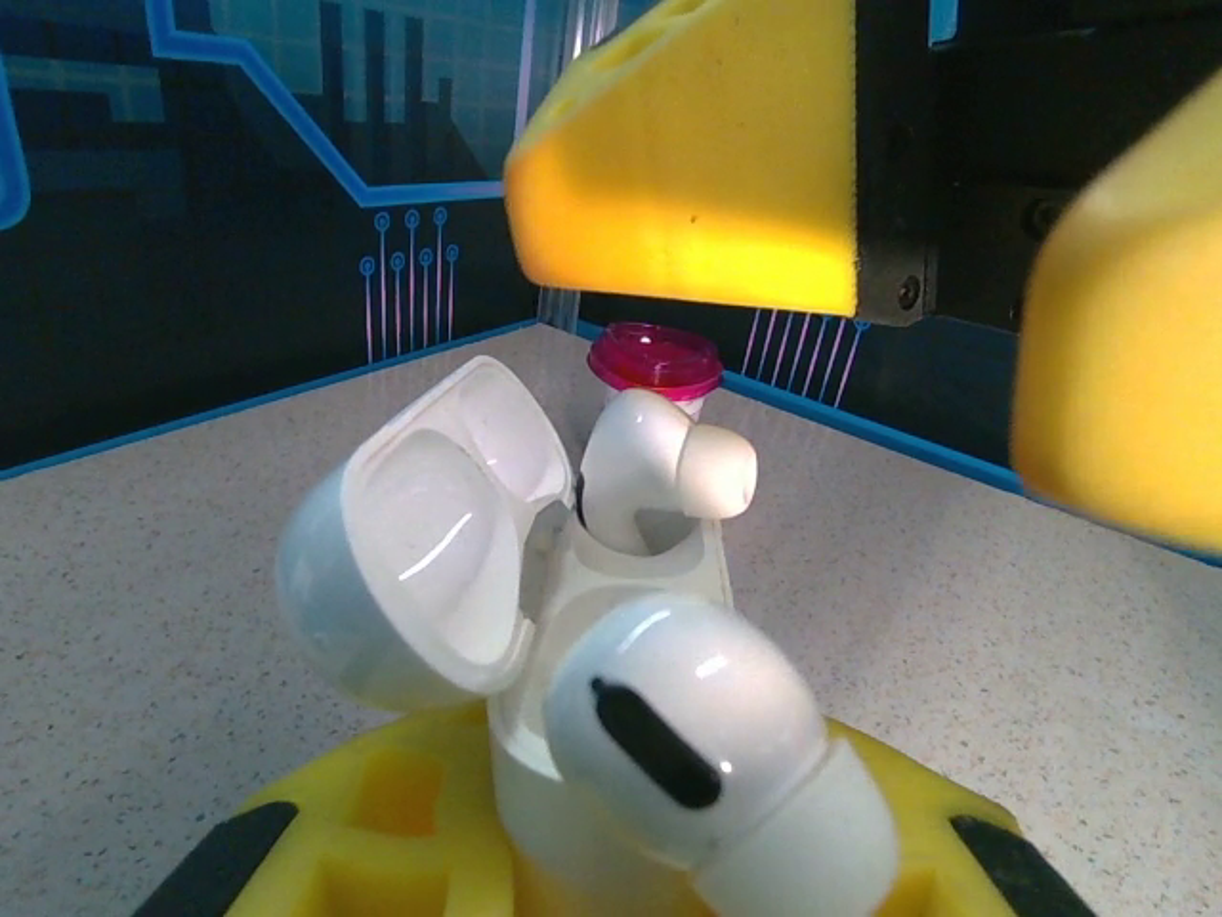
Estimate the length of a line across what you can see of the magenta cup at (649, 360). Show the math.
Actual size ≈ 9.1 cm
Edge pixels: (591, 348), (720, 375)
Apparent size = sqrt((720 - 591)^2 + (375 - 348)^2) = 132 px
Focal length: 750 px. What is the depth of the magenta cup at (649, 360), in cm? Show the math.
Depth = focal length * actual size / apparent size = 750 * 9.1 / 132 = 51.7 cm
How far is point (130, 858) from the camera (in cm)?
27.1
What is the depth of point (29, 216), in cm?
46.1
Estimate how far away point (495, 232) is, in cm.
81.6
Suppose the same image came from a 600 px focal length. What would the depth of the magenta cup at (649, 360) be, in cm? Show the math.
Depth = focal length * actual size / apparent size = 600 * 9.1 / 132 = 41.4 cm
